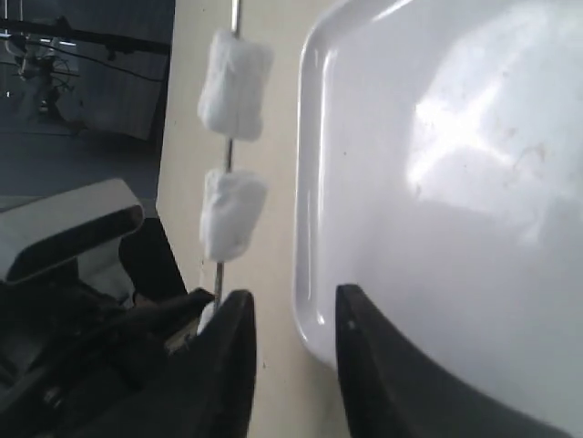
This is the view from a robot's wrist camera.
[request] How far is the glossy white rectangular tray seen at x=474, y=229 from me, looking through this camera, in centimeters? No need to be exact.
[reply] 17 cm.
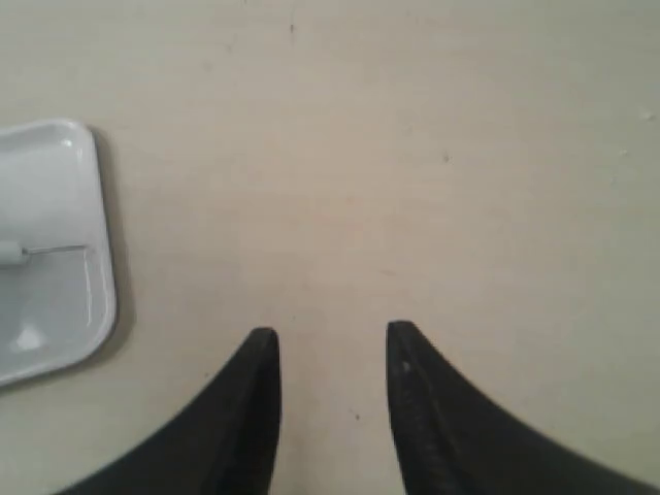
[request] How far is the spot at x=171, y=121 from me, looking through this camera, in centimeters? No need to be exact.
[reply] 39 cm.
